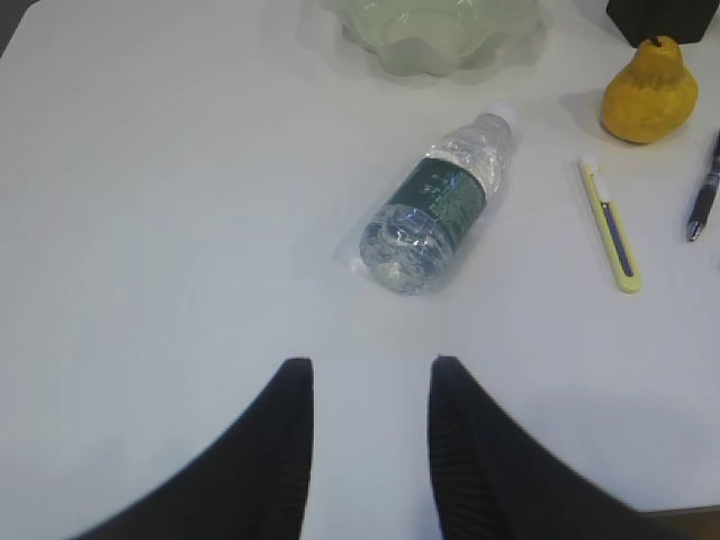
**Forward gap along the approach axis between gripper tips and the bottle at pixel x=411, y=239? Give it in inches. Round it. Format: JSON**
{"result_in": 9}

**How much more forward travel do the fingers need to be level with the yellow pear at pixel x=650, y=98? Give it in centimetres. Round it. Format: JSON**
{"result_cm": 35}

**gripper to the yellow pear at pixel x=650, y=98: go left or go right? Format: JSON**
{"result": "right"}

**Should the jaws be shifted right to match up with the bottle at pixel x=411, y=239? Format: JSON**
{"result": true}

